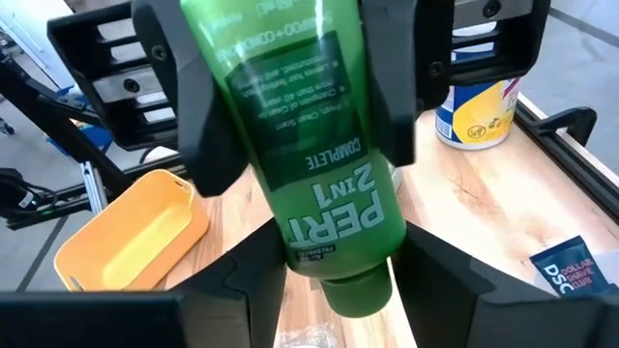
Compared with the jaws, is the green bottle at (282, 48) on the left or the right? left
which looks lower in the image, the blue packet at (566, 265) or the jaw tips the blue packet at (566, 265)
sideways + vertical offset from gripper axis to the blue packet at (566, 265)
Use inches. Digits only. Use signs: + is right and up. [8.3, -4.3]
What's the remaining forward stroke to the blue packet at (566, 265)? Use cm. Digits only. 12.8
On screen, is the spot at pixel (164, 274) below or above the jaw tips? below
